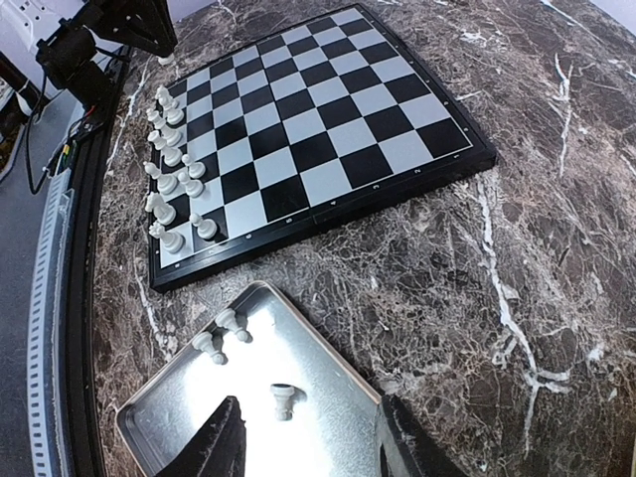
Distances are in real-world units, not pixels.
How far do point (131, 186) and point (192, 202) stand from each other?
0.392 feet

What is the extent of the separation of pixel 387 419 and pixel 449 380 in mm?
118

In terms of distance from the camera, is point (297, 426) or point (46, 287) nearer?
point (297, 426)

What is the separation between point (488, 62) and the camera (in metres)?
0.274

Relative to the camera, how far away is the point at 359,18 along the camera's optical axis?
1.090ft

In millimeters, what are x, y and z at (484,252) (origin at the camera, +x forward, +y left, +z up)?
(205, -116, -9)

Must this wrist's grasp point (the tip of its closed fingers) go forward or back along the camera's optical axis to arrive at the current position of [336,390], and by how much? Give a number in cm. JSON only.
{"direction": "forward", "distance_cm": 10.1}

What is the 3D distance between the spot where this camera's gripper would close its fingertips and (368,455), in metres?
0.114

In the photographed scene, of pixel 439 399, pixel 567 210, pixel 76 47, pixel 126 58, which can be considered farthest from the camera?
pixel 126 58

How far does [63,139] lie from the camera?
0.456m

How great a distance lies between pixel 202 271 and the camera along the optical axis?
9.78 inches

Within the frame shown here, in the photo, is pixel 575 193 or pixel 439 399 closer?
pixel 439 399

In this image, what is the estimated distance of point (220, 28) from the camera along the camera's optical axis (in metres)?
0.453

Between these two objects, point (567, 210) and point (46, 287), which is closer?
point (567, 210)

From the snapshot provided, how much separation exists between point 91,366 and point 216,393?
0.464 ft

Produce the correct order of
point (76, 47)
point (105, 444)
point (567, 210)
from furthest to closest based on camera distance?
1. point (76, 47)
2. point (105, 444)
3. point (567, 210)

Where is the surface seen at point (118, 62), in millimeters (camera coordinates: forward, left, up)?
(510, 355, 331)

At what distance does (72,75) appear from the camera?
385 mm

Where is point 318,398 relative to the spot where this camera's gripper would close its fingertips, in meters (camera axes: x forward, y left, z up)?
(0.102, -0.006, -0.047)

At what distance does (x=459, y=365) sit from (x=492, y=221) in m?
0.100

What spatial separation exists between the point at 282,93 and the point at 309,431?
281 mm

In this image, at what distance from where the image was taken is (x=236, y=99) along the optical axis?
320 millimetres

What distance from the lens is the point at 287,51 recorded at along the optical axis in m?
0.335

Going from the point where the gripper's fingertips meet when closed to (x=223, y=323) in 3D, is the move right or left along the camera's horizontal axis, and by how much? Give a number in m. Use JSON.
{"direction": "left", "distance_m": 0.058}

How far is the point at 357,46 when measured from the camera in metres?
0.307

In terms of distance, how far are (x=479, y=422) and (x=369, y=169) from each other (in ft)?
0.602

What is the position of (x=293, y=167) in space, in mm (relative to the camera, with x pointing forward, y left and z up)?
(258, 12, 55)
